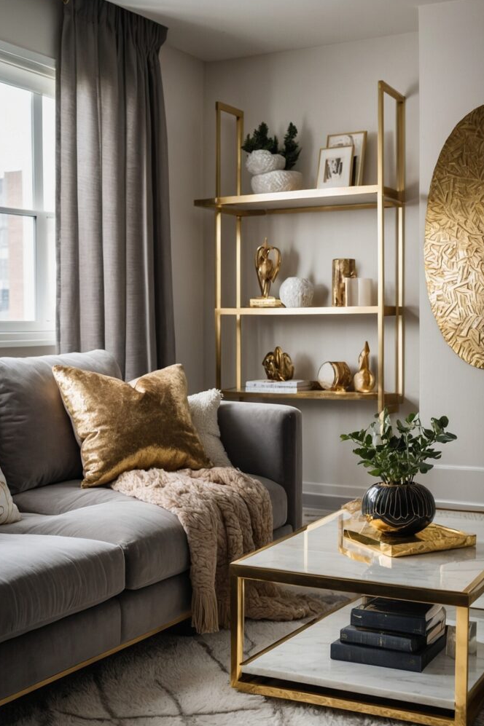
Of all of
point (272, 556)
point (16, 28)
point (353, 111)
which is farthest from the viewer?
point (353, 111)

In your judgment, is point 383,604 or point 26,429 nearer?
point 383,604

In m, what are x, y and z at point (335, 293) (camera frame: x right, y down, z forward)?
(0.49, -0.37, 4.57)

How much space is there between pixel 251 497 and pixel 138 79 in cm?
239

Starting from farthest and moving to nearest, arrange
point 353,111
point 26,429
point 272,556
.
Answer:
point 353,111
point 26,429
point 272,556

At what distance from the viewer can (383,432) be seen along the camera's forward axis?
7.54 ft

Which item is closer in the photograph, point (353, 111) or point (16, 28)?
point (16, 28)

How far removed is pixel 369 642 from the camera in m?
2.18

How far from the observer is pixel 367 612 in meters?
2.19

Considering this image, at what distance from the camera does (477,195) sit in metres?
4.18

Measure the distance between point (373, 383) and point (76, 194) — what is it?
1790 millimetres

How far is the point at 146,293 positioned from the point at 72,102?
96 centimetres

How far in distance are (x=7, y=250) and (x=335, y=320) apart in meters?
1.82

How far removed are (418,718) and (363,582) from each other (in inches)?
14.2

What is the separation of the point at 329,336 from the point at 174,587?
7.99 feet

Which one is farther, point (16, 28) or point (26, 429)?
point (16, 28)

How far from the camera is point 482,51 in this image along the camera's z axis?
414cm

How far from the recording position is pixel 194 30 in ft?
14.8

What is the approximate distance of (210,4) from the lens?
4.12 meters

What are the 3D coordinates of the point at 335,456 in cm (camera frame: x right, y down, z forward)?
(52, 51, 476)

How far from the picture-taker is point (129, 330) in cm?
419

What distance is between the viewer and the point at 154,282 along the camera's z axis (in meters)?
4.40

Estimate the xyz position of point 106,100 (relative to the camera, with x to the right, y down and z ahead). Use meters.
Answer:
(-0.64, -1.24, 4.07)
